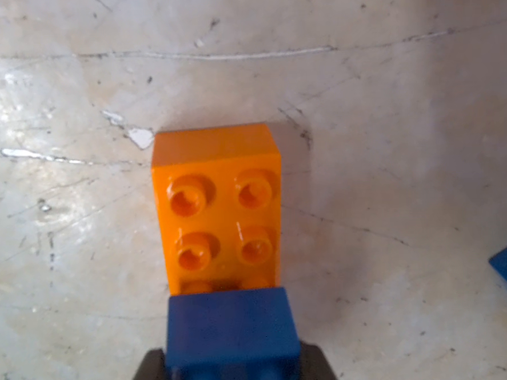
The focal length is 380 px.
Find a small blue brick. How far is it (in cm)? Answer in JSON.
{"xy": [234, 347], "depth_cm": 8.4}
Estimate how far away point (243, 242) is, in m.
0.095
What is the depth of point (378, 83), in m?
0.111
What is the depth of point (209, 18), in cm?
9.8
